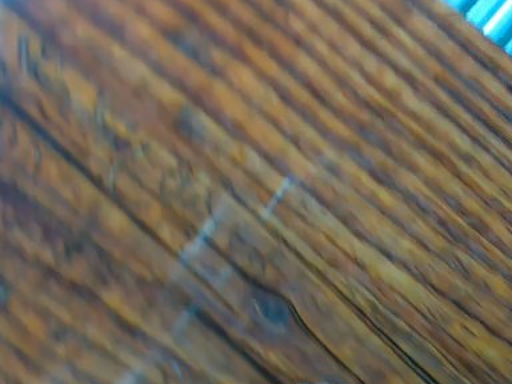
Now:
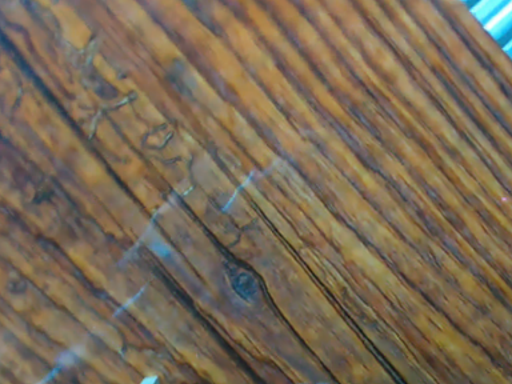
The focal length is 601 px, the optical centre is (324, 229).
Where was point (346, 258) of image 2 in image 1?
[372, 274]
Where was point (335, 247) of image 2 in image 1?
[360, 265]
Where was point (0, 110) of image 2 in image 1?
[23, 174]
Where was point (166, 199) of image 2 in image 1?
[189, 238]
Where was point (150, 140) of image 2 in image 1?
[167, 184]
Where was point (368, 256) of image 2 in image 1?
[394, 270]
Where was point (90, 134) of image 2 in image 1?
[109, 185]
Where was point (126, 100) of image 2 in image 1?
[139, 150]
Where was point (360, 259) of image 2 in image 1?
[387, 274]
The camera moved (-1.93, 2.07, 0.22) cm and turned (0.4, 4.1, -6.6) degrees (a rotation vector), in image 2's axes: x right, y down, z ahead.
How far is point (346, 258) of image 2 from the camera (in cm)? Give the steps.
In image 1: (372, 274)
Lens distortion: small
Without the rotation = (372, 274) rotated by (-0.4, -4.1, 6.6) degrees = (323, 281)
Parallax in x = 323 - 346 = -23 px
Pixels from centre = 323 - 324 = -1 px
Depth = (focal length * move right - pixels from centre * move ahead) / parallax = (601 * (-1.93) - (-1) * 0.22) / (-23) = (-1159.93 - (-0.22)) / (-23) = -1159.71 / (-23) = 50.4 cm
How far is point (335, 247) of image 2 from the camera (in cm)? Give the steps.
In image 1: (360, 265)
Lens distortion: small
Without the rotation = (360, 265) rotated by (-0.4, -4.1, 6.6) degrees = (312, 271)
Parallax in y = 271 - 247 = 24 px
Pixels from centre = 271 - 229 = 42 px
Depth = (focal length * move down - pixels from centre * move ahead) / parallax = (601 * 2.07 - 42 * 0.22) / 24 = (1244.07 - 9.24) / 24 = 1234.83 / 24 = 51.5 cm
